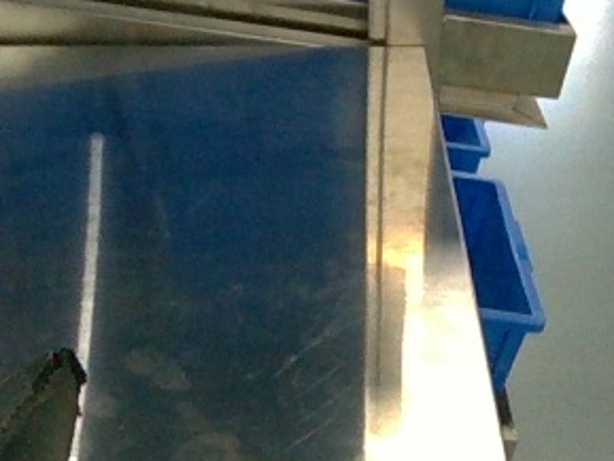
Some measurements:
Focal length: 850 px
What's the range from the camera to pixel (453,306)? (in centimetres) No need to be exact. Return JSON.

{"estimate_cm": 44}

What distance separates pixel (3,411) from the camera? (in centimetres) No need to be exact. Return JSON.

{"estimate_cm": 9}

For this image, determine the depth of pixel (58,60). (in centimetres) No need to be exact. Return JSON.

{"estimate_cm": 72}

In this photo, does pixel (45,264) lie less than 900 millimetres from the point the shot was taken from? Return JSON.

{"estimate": true}

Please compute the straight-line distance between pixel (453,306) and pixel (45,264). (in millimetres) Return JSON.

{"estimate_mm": 225}

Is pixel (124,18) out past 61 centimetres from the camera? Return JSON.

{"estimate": true}

